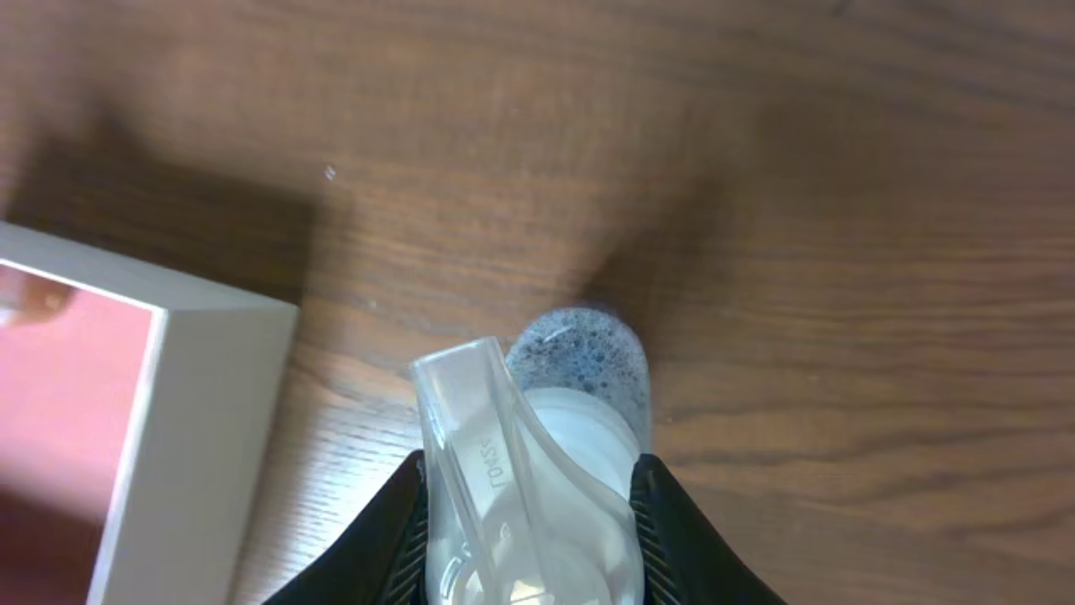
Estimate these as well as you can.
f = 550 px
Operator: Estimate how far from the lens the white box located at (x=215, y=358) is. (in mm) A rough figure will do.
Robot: approx. 228 millimeters
